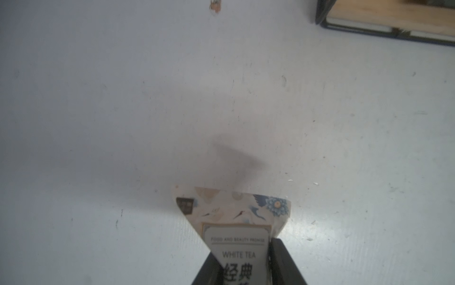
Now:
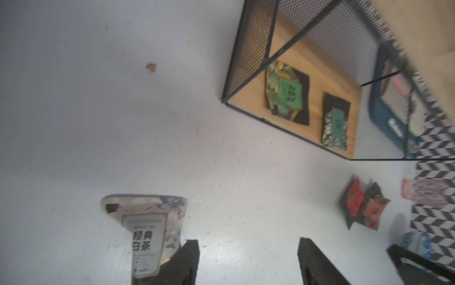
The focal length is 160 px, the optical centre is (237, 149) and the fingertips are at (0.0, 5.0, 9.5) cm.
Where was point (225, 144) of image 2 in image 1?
[327, 92]
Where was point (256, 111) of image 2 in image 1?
[384, 16]
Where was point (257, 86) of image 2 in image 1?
out of view
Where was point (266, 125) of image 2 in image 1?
[404, 41]
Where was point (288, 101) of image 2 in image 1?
out of view
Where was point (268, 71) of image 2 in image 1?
out of view
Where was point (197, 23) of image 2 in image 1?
out of view
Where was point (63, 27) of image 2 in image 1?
out of view
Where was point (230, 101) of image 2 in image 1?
[331, 15]
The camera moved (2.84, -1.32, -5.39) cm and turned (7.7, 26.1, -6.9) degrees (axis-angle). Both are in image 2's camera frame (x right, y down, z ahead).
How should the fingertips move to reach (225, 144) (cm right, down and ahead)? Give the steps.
In image 1: (327, 92)
Lens distortion: small
Without the rotation = (327, 92) rotated by (-7.7, -26.1, 6.9) degrees = (249, 127)
Parallax in x = 249 − 225 = 24 px
Pixels from centre = 249 − 237 = 12 px
Depth = (focal length × move right − pixels from centre × move ahead) ÷ parallax = (160 × 2.84 − 12 × (-5.39)) ÷ 24 = (454.4 − (-64.68)) ÷ 24 = 519.08 ÷ 24 = 21.6 cm
Right of the camera = (x − centre x) × depth ÷ focal length = (225 − 237) × 21.6 ÷ 160 = -1.6 cm
Down from the camera = (y − centre y) × depth ÷ focal length = (144 − 149) × 21.6 ÷ 160 = -0.7 cm
From the fingertips = (right, down, depth) − fingertips = (-1.6, -0.7, 21.6) − (0.0, 5.0, 9.5) = (-1.6, -5.7, 12.1) cm
Between the fingers? no
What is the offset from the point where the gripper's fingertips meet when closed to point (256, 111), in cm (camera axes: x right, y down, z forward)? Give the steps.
In image 1: (384, 16)
Lens distortion: small
Without the rotation = (384, 16) rotated by (-7.7, -26.1, 6.9) degrees = (287, 83)
Parallax in x = 287 − 256 = 31 px
Pixels from centre = 287 − 237 = 50 px
Depth = (focal length × move right − pixels from centre × move ahead) ÷ parallax = (160 × 2.84 − 50 × (-5.39)) ÷ 31 = (454.4 − (-269.5)) ÷ 31 = 723.9 ÷ 31 = 23.4 cm
Right of the camera ≈ 2.8 cm
Down from the camera ≈ -5.3 cm
From the fingertips = (right, down, depth) − fingertips = (2.8, -5.3, 23.4) − (0.0, 5.0, 9.5) = (2.8, -10.3, 13.9) cm
Between the fingers? no
